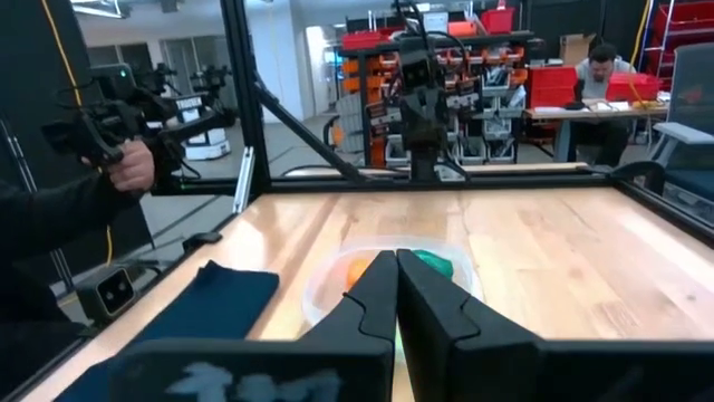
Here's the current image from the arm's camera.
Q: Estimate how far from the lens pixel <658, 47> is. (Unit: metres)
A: 3.66
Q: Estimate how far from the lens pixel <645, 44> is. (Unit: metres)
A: 3.74
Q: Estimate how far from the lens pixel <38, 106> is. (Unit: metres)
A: 1.95
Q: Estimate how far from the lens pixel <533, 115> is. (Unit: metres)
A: 2.52
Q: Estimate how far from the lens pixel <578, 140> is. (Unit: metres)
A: 2.62
